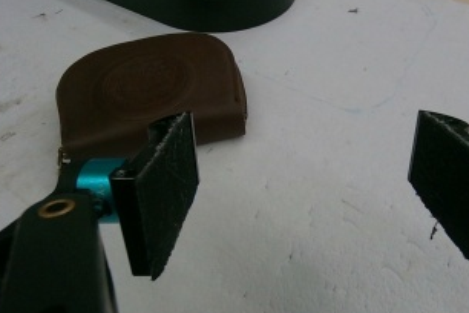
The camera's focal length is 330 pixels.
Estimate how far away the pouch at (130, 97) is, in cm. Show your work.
Physical size ≈ 10.3 cm
Edges: (58, 109), (241, 80)
Apparent size = sqrt((241 - 58)^2 + (109 - 80)^2) = 185 px
Depth = focal length * physical size / apparent size = 330 * 10.3 / 185 = 18.4 cm
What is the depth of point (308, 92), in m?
0.23
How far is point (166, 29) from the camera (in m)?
0.28
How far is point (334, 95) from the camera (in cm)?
23.3
